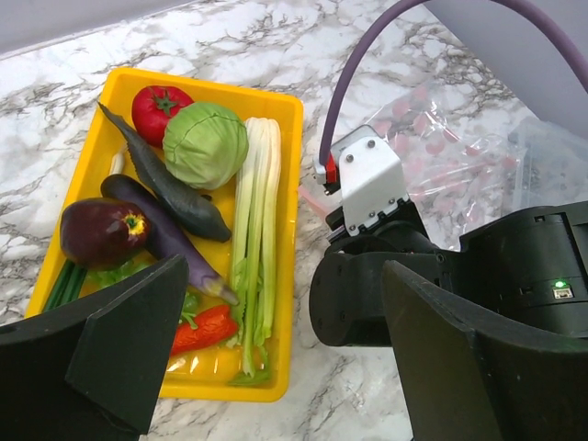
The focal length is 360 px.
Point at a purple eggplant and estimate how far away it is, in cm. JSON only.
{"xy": [166, 241], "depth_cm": 39.1}
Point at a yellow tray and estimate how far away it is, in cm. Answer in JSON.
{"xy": [198, 374], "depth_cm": 38.5}
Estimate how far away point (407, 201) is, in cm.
30.2
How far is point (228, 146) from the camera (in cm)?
39.3
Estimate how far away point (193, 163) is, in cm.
38.6
